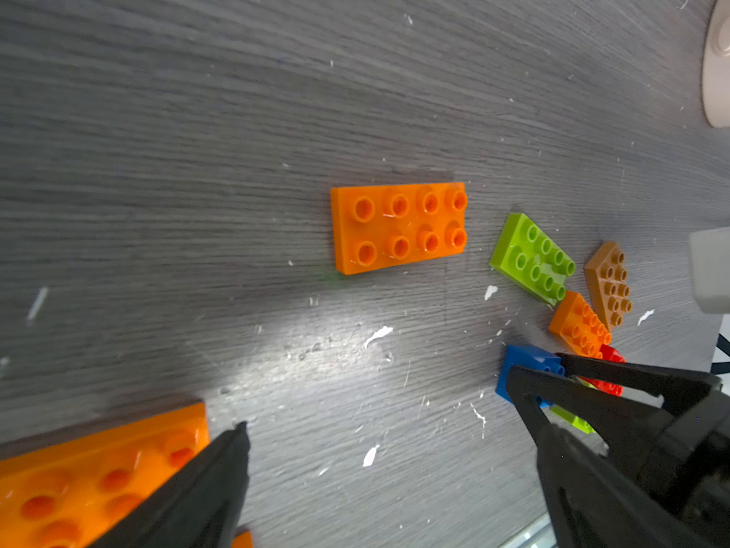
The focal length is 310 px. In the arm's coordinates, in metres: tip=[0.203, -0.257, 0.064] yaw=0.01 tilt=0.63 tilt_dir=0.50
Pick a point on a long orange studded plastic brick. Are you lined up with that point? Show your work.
Long orange studded plastic brick: pixel (53, 492)
Going straight down, the gripper lands at: (324, 377)
Gap right in the image ≈ -0.083 m
Gap up in the image ≈ -0.004 m
Image right, in the arm's axes = (cos(yaw), sin(yaw)) = (cos(0.01), sin(0.01)) = (1.000, 0.010)
Image up, in the arm's axes = (-sin(yaw), cos(yaw)) = (-0.010, 1.000)
Move = gap right * image right + gap up * image up = -0.083 * (1.000, 0.010) + (-0.004) * (-0.010, 1.000) = (-0.083, -0.005) m
New position = tip + move = (0.203, -0.257) + (-0.083, -0.005) = (0.120, -0.262) m
Length of the move = sqrt((-0.083)^2 + (-0.005)^2) = 0.083 m
Lined up (within 0.02 m)? 0.083 >= 0.02, so no
